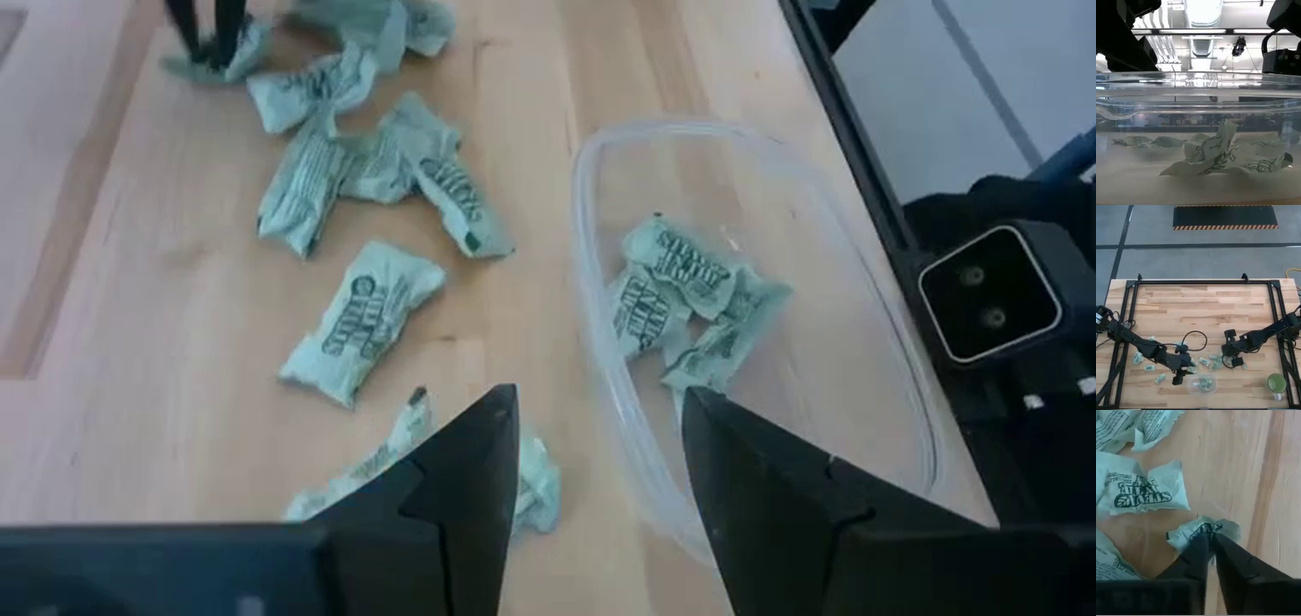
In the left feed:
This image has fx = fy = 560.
The loose sachet seen at x=535, y=482 sits 6.8 cm from the gripper's fingertips.
